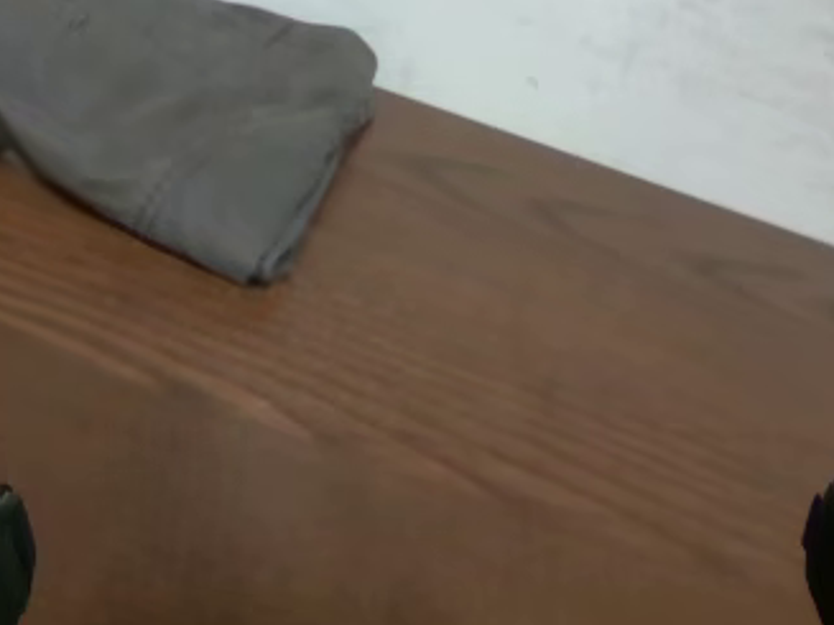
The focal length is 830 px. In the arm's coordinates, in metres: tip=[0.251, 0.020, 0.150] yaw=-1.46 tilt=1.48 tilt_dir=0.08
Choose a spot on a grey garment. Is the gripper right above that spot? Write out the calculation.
Grey garment: pixel (26, 42)
Where the gripper would land: below the image
Offset right in the image ≈ -0.174 m
Offset up in the image ≈ 0.350 m
Image right, in the arm's axes = (cos(yaw), sin(yaw)) = (cos(-1.46), sin(-1.46)) = (0.111, -0.994)
Image up, in the arm's axes = (-sin(yaw), cos(yaw)) = (0.994, 0.111)
Move = offset right × image right + offset up × image up = -0.174 × (0.111, -0.994) + 0.350 × (0.994, 0.111) = (0.329, 0.212) m
Target = tip + move = (0.251, 0.020) + (0.329, 0.212) = (0.580, 0.232) m
Length of the move = √(0.329² + 0.212²) = 0.391 m
Lined up (within 0.02 m)? 0.391 ≥ 0.02, so no
